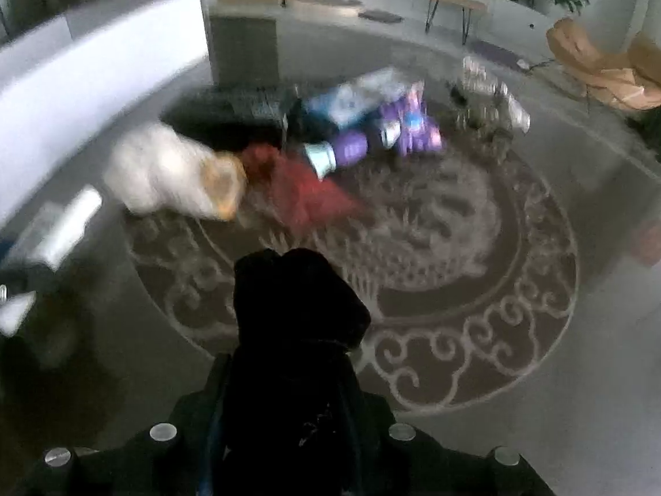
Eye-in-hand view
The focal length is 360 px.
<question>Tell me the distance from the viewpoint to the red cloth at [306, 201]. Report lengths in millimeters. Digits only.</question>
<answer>193</answer>
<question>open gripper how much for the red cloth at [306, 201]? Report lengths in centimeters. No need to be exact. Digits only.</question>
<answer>3</answer>
